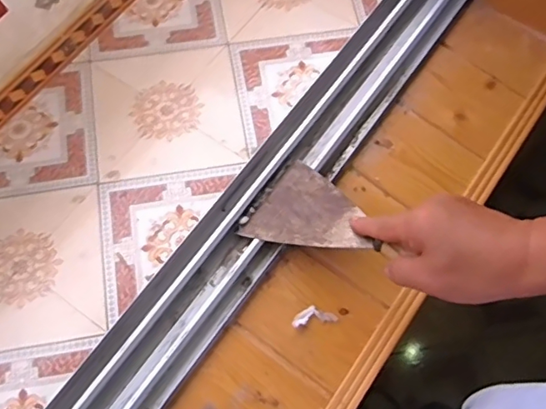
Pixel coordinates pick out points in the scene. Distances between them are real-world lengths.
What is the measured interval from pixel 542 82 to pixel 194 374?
46.0 centimetres

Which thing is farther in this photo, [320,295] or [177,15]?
[177,15]

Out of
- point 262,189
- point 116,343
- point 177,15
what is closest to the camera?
point 116,343

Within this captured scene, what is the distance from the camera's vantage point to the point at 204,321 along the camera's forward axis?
45.3 cm

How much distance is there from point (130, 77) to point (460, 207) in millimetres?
1408

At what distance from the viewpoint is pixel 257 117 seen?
1584 mm

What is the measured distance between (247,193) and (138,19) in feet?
4.523

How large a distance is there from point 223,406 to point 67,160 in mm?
1229

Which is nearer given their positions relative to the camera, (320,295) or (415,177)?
(320,295)

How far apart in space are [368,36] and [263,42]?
1.150m

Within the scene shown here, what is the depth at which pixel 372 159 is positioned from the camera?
1.734 feet

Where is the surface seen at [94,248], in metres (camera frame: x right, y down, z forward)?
(-0.463, 0.115, 1.406)

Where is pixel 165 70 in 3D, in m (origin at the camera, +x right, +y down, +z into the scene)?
(-0.320, -0.398, 1.642)

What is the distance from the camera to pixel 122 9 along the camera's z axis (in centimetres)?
170.3

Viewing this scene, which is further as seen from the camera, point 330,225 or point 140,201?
point 140,201

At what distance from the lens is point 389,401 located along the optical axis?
4.085ft

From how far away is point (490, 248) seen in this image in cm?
35.1

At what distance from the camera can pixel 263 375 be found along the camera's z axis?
44.5 centimetres

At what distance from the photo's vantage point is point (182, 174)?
4.920 feet

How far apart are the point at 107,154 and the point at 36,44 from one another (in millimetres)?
344

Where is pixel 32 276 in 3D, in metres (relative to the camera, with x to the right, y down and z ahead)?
(-0.606, 0.184, 1.360)

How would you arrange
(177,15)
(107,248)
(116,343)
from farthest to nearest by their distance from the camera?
(177,15) → (107,248) → (116,343)

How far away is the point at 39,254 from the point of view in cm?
138.4
